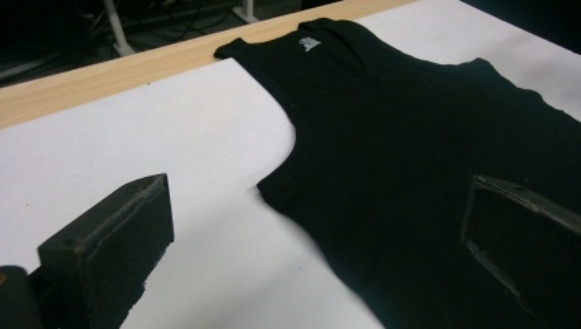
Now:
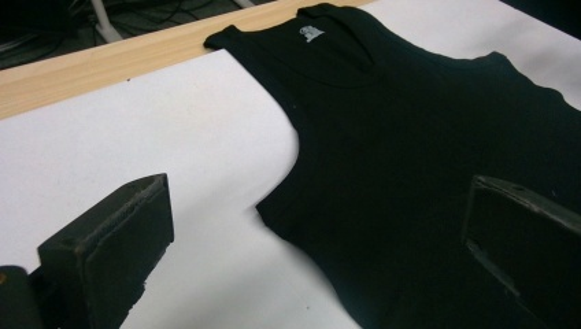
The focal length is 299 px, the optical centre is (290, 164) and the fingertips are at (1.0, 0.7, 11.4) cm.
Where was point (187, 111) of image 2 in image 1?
[197, 109]
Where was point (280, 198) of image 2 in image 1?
[278, 180]
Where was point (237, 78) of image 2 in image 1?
[242, 82]
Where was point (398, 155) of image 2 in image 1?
[384, 146]
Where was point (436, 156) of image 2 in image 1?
[419, 147]
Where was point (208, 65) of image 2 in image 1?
[217, 71]
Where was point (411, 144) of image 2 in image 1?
[397, 137]
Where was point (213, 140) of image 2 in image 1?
[219, 133]
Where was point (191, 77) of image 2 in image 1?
[202, 81]
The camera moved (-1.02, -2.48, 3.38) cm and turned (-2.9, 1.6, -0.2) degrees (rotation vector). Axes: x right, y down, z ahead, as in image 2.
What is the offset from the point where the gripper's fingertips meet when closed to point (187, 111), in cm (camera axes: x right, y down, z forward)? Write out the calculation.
Match in image 1: (197, 109)
Lens distortion: small
Corrected for the turn = (197, 109) rotated by (2.9, -1.6, 0.2) degrees = (187, 92)
Parallax in y = 92 - 111 = -19 px
Pixels from centre = 92 - 164 = -72 px
Depth = (focal length · move down - pixels from centre · move ahead) / parallax = (299 · (-2.48) - (-72) · 3.38) / (-19) = (-741.52 - (-243.36)) / (-19) = -498.16 / (-19) = 26.2 cm
Right of the camera = (x - centre x) · depth / focal length = (187 - 290) · 26.2 / 299 = -9.0 cm
Down from the camera = (y - centre y) · depth / focal length = (111 - 164) · 26.2 / 299 = -4.6 cm
From the fingertips = (right, down, depth) - fingertips = (-9.0, -4.6, 26.2) - (1.0, 0.7, 11.4) = (-10.0, -5.3, 14.8) cm
Between the fingers? no
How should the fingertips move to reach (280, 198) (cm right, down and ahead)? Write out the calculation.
Match in image 1: (278, 180)
Lens distortion: small
Corrected for the turn = (278, 180) rotated by (2.9, -1.6, 0.2) degrees = (270, 165)
Parallax in y = 165 - 198 = -33 px
Pixels from centre = 165 - 164 = 1 px
Depth = (focal length · move down - pixels from centre · move ahead) / parallax = (299 · (-2.48) - 1 · 3.38) / (-33) = (-741.52 - 3.38) / (-33) = -744.9 / (-33) = 22.6 cm
Right of the camera = (x - centre x) · depth / focal length = (280 - 290) · 22.6 / 299 = -0.8 cm
Down from the camera = (y - centre y) · depth / focal length = (198 - 164) · 22.6 / 299 = 2.6 cm
From the fingertips = (right, down, depth) - fingertips = (-0.8, 2.6, 22.6) - (1.0, 0.7, 11.4) = (-1.8, 1.9, 11.2) cm
Between the fingers? no
